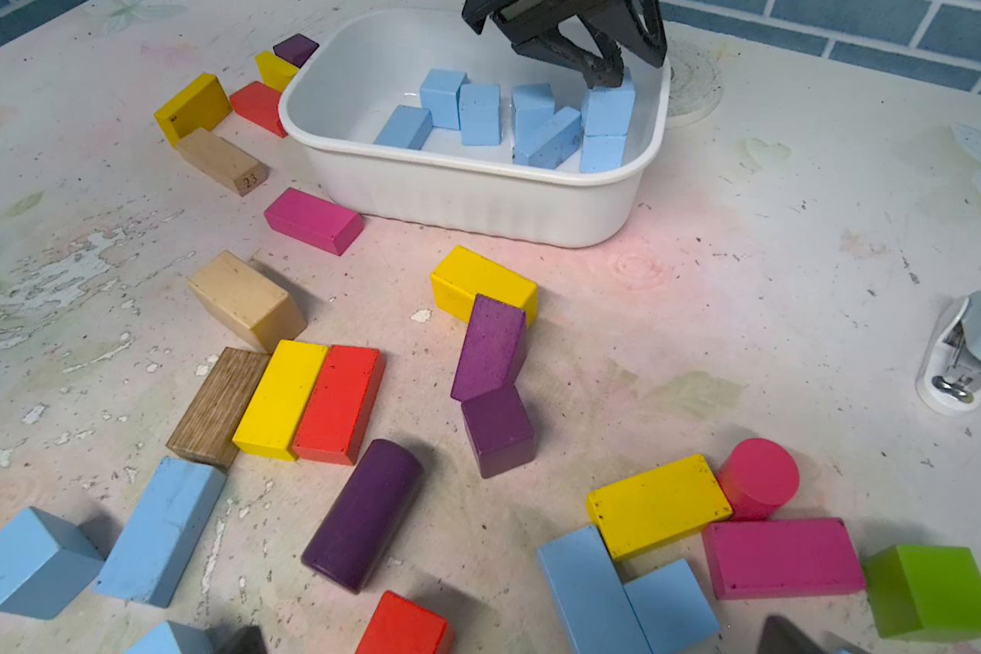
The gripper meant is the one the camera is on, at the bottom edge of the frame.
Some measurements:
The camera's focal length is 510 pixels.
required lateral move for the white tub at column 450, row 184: left
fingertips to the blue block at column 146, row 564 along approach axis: 0.102 metres
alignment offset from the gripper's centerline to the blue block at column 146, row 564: 0.161 metres left, then 0.096 metres down
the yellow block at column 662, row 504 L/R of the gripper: right
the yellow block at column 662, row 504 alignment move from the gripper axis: 0.073 metres right, then 0.077 metres down
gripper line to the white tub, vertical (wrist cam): 0.031 metres up
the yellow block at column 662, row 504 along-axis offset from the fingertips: 0.120 metres
